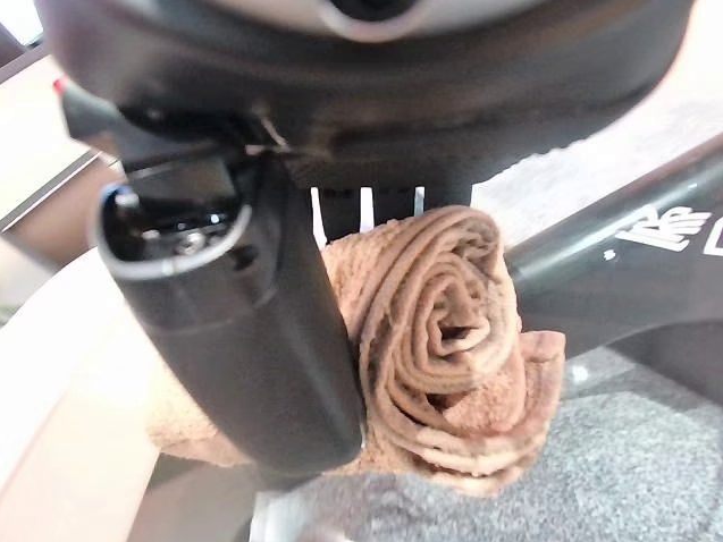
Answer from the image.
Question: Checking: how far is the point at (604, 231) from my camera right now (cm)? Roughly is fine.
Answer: 16

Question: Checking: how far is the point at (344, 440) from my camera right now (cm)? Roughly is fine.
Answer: 8

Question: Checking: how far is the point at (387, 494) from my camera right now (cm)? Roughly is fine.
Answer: 44

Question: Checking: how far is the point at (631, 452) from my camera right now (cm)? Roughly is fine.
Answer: 37

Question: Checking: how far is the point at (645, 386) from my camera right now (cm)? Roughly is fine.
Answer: 41

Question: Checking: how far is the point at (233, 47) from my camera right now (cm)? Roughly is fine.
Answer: 4

